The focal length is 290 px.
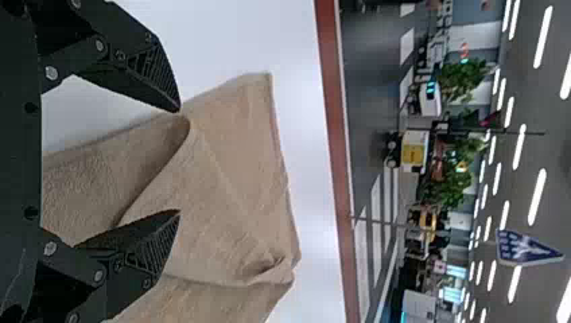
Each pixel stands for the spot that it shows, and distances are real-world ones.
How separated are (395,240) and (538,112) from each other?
13.544 ft

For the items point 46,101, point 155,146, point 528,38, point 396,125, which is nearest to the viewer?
point 46,101

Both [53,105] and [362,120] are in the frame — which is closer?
[53,105]

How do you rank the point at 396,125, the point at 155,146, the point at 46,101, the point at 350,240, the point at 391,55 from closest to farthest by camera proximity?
the point at 46,101
the point at 155,146
the point at 350,240
the point at 391,55
the point at 396,125

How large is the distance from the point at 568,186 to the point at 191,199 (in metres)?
5.996

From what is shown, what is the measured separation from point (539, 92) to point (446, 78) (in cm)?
223.7

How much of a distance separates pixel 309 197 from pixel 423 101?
699.2 centimetres

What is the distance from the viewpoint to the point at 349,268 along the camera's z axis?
3955mm

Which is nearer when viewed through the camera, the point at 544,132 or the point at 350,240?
the point at 350,240

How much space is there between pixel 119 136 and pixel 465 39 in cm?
1474.0

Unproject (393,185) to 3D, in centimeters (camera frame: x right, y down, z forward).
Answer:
(233.9, 53.7, 629.4)

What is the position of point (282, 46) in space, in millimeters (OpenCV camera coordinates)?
(-5, -165, 421)

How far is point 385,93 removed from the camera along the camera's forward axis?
4984 millimetres

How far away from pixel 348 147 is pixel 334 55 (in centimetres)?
109.3

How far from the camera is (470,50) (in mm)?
11795

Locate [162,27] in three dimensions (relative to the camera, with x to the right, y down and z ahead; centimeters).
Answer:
(-10.5, -11.4, 24.8)

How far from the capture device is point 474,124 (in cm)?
586.5

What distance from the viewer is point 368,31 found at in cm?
377.1

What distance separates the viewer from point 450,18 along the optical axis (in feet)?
38.747

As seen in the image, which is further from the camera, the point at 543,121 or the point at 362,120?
the point at 543,121

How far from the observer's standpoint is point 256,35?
36.6cm

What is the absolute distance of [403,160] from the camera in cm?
524.5

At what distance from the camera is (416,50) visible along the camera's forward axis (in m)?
7.989
